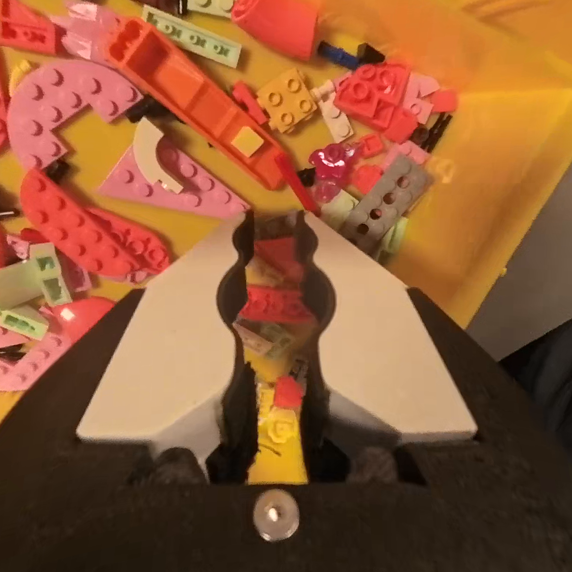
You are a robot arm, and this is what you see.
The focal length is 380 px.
Q: which of the pink curved plate near 62,105 and the small red brick near 276,252 does the camera see from farther away
A: The small red brick is more distant.
Q: How far into the scene is the red curved plate near 87,233, counting from the camera?
A: Around 13.3cm.
Q: Is point 96,74 less than 20cm from the camera?
A: Yes.
